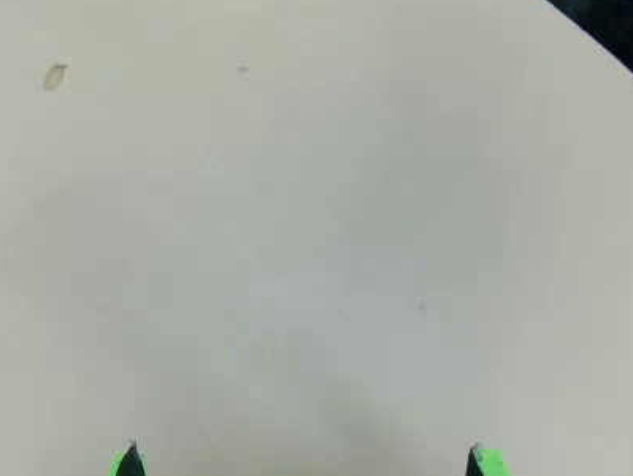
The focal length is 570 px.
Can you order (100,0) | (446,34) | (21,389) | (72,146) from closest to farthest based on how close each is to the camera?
(21,389) < (72,146) < (100,0) < (446,34)

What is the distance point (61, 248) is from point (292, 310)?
4.31 inches

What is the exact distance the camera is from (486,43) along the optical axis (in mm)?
315

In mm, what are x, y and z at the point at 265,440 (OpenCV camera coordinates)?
(-22, 87, 236)

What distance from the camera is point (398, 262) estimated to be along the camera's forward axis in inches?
10.56

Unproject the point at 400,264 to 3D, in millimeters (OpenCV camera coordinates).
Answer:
(40, 12, 268)

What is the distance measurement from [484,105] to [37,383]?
265mm

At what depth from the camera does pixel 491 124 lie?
0.299m

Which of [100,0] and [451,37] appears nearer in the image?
[100,0]

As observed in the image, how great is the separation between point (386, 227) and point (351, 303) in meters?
0.041

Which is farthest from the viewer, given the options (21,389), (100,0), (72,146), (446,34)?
(446,34)

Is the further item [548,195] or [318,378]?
[548,195]

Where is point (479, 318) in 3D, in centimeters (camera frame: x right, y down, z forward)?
(7.9, 3.8, 26.8)

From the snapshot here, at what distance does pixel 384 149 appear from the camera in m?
0.283

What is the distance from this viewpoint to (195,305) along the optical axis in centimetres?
24.7

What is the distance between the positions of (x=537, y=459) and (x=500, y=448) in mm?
22

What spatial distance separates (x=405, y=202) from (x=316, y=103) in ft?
0.217

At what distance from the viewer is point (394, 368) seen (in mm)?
254

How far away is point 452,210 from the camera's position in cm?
28.0

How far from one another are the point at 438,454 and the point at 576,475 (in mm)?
80

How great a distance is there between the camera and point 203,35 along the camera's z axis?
0.933 feet

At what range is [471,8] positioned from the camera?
321 millimetres

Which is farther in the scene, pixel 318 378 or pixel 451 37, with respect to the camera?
pixel 451 37
